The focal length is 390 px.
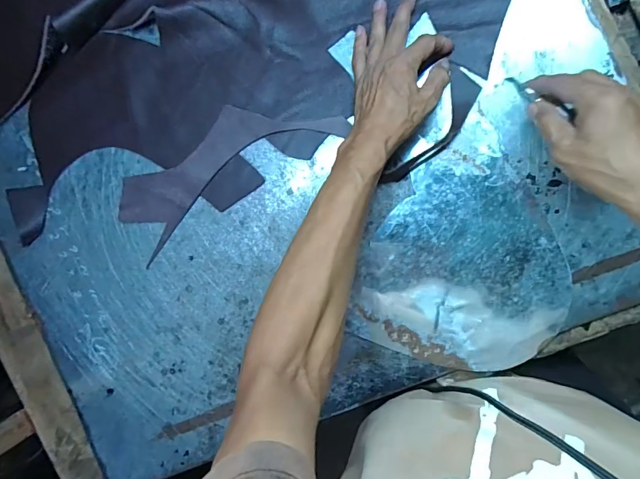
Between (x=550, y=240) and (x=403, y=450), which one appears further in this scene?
(x=550, y=240)

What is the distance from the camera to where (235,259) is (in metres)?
0.485

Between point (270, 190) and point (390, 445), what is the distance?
0.979 feet

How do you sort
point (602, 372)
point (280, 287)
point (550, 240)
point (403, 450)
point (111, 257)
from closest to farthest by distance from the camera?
1. point (403, 450)
2. point (280, 287)
3. point (550, 240)
4. point (111, 257)
5. point (602, 372)

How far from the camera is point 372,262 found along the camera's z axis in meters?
0.453

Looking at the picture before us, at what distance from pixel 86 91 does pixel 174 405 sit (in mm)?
413

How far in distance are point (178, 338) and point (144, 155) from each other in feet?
0.782

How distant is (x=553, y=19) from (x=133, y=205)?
1.705 ft

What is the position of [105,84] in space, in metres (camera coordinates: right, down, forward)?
(-0.261, -0.189, 0.478)

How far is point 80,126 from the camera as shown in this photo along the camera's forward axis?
1.639 ft

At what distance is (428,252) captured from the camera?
44.1 cm

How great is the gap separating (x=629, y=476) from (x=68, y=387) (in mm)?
613

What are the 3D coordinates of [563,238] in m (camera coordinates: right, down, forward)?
(0.257, -0.001, 0.415)

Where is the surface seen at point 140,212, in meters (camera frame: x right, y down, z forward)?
(-0.229, -0.034, 0.501)

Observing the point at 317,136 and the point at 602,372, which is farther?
the point at 602,372

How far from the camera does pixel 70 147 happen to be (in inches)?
20.10

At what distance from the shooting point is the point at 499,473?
25.4 cm

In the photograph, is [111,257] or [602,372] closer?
[111,257]

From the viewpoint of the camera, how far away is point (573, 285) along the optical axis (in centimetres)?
41.3

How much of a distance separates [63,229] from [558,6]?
635 mm

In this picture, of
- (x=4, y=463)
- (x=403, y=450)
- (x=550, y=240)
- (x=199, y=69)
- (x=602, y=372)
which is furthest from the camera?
(x=602, y=372)

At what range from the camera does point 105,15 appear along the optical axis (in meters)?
0.458

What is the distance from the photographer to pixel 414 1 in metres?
0.414
